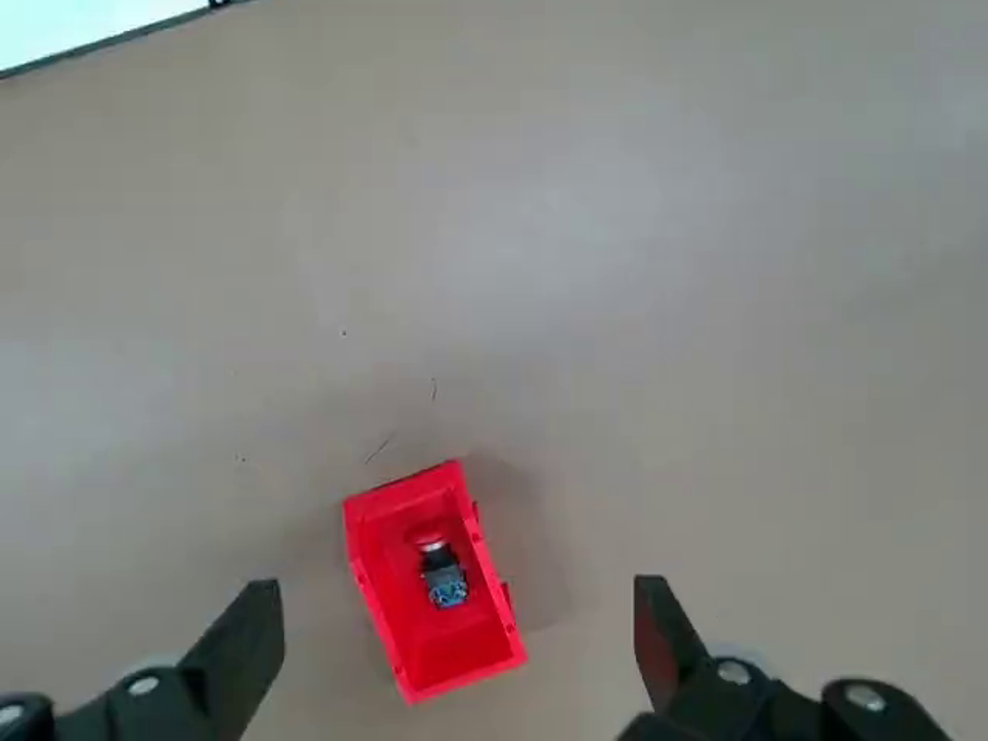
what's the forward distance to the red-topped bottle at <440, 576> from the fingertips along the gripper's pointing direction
391 mm in the pointing direction.
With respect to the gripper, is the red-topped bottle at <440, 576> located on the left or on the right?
Hmm, left.
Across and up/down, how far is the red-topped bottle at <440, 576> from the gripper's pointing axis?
Go 45 mm left and 185 mm down.
